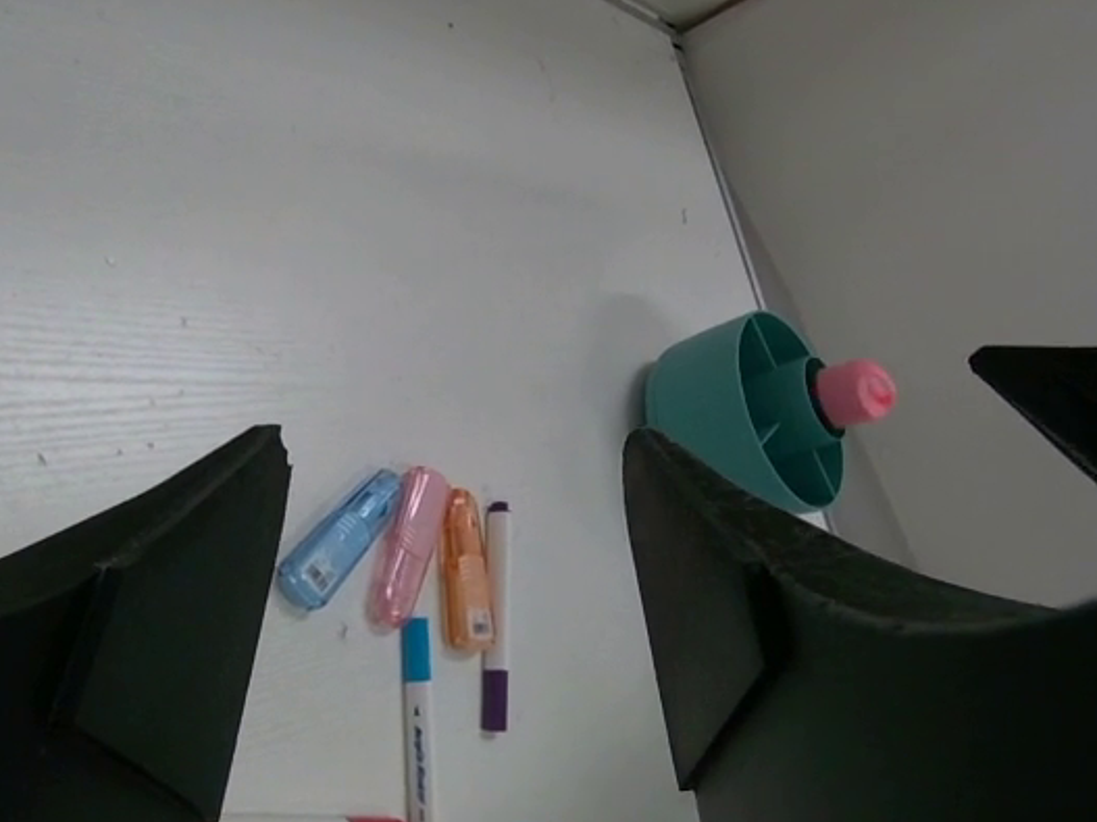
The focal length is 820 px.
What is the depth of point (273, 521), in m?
0.140
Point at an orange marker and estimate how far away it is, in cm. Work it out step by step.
Pixel: (467, 585)
Opposite edges: (469, 494), (469, 650)
Size in the image = 650 − 494 = 156 px
Real size ≈ 8.2 cm
Depth = focal length × real size / size in the image = 820 × 8.2 / 156 = 43.1 cm
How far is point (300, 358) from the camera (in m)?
0.415
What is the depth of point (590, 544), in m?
0.526
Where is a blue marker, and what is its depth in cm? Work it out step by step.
Pixel: (319, 564)
Opposite edges: (321, 520), (362, 552)
Size in the image = √((362 − 321)² + (552 − 520)²) = 52 px
Real size ≈ 2.5 cm
Depth = focal length × real size / size in the image = 820 × 2.5 / 52 = 39.4 cm
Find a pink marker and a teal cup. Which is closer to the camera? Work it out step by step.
Pink marker: pixel (411, 537), depth ≈ 41.2 cm
Teal cup: pixel (731, 398), depth ≈ 53.7 cm
Depths: 41.2 < 53.7
Closer to the camera: pink marker
